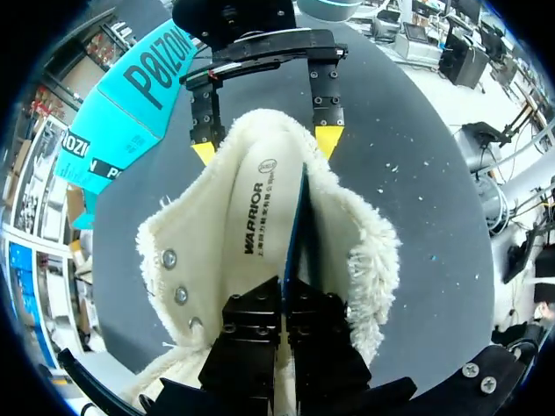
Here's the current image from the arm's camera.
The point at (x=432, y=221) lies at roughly 11.9 cm from the camera.
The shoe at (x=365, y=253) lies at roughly 6.0 cm from the camera.
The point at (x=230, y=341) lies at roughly 6.0 cm from the camera.
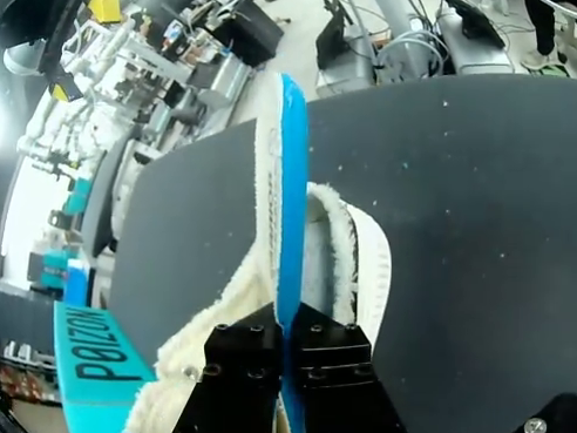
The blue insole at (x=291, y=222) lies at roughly 8.8 cm from the camera.
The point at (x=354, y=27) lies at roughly 87.6 cm from the camera.
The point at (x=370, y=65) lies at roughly 80.2 cm from the camera.
